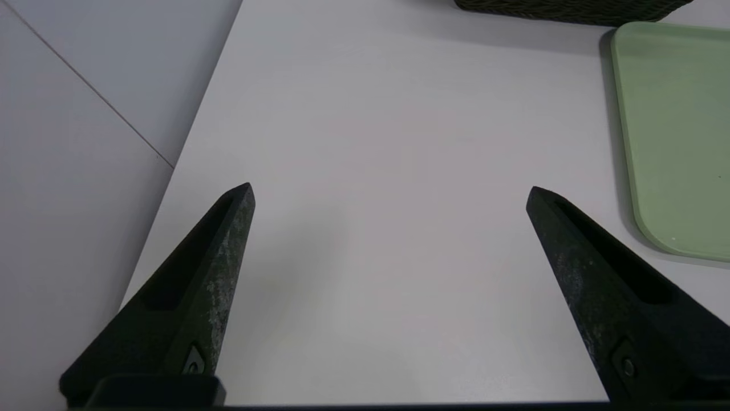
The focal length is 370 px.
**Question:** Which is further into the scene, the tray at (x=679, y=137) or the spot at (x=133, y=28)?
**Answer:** the tray at (x=679, y=137)

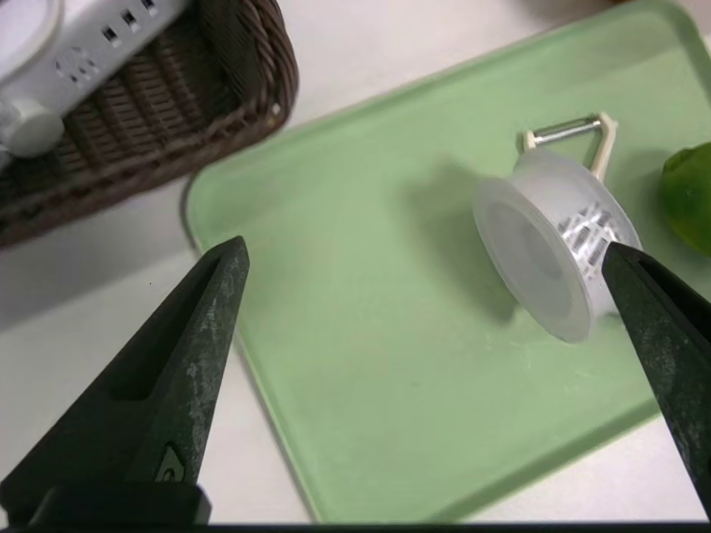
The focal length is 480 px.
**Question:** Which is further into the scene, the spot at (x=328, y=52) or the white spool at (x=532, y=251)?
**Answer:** the spot at (x=328, y=52)

